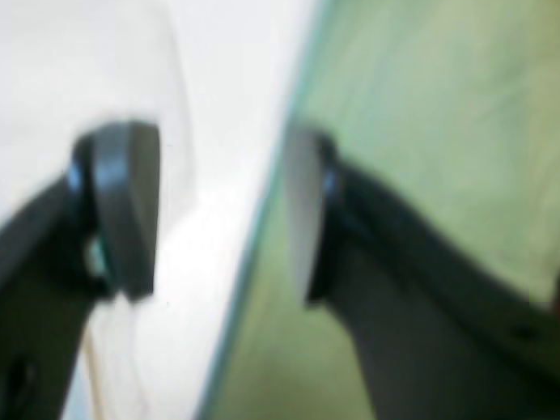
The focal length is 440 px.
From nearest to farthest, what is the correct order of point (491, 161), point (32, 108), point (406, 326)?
point (406, 326)
point (32, 108)
point (491, 161)

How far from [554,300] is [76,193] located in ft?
1.91

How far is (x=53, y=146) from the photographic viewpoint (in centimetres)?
21.1

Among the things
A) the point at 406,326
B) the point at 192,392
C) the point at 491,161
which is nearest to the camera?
the point at 406,326

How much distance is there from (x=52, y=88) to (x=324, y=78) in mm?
170

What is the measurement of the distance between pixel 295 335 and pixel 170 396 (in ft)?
0.33

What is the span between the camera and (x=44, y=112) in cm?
20.4

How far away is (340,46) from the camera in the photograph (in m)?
0.29

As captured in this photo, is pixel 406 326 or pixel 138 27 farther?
pixel 138 27

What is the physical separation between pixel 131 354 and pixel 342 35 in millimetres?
244

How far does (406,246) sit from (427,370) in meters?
0.02

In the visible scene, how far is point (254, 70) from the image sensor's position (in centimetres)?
26.4

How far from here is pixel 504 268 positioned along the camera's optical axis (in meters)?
0.47

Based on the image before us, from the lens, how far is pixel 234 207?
0.28 meters

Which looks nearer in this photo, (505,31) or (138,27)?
(138,27)

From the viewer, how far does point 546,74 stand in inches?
16.97

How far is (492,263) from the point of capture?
45.7 cm

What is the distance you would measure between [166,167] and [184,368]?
13.7 cm

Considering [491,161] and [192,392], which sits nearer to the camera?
[192,392]

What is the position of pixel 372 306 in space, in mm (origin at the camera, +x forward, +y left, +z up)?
(86, -16, -17)

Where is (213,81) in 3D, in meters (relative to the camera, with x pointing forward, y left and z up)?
(0.251, 0.039, 0.075)

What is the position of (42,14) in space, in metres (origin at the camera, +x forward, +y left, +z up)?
(0.192, 0.113, 0.093)

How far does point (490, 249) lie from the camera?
17.71 inches
